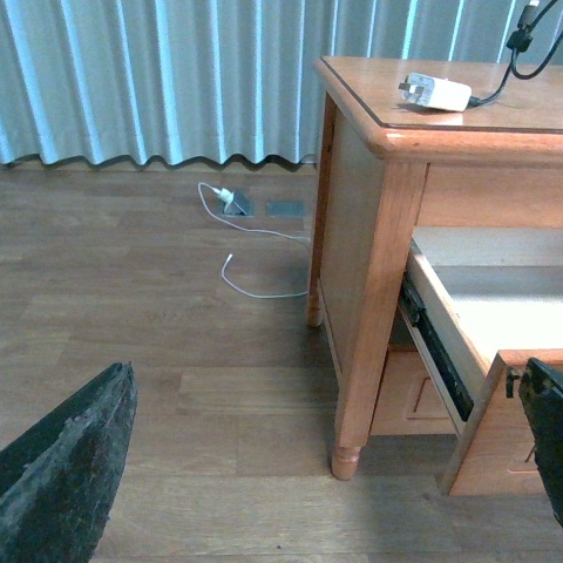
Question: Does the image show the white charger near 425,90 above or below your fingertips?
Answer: above

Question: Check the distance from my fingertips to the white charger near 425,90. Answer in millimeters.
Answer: ~368 mm

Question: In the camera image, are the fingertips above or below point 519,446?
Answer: above

